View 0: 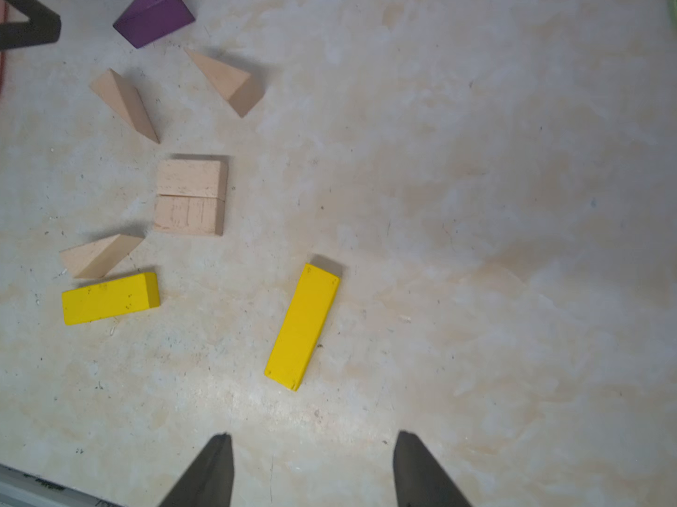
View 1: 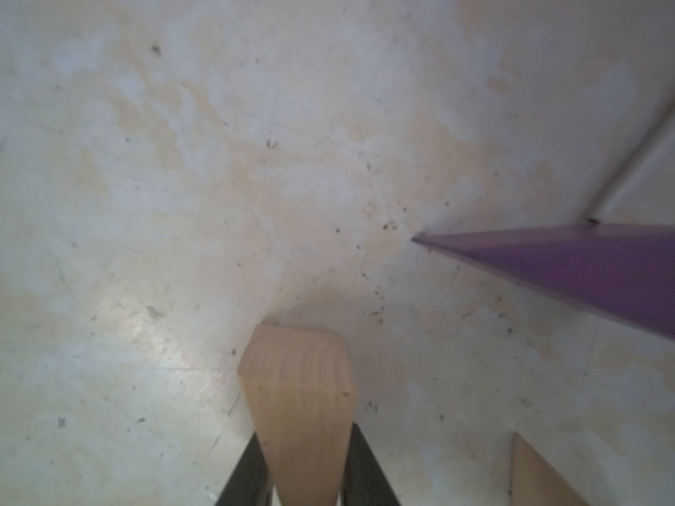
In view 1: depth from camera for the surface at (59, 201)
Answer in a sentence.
That's 7 cm.
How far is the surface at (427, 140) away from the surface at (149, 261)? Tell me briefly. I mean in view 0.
About 26 cm apart.
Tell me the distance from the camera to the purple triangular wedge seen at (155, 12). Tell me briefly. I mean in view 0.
Somewhere near 26 cm.
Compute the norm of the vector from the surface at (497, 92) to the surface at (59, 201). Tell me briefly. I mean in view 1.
Just about 13 cm.
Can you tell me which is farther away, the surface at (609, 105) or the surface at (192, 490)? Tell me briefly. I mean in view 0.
Looks like the surface at (609, 105).
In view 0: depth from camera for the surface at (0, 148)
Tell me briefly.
Roughly 30 cm from the viewpoint.
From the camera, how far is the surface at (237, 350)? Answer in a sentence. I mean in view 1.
I'd estimate 9 cm.
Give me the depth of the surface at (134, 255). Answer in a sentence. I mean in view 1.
It's about 8 cm away.
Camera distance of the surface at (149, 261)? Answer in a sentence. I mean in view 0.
The depth is 27 cm.
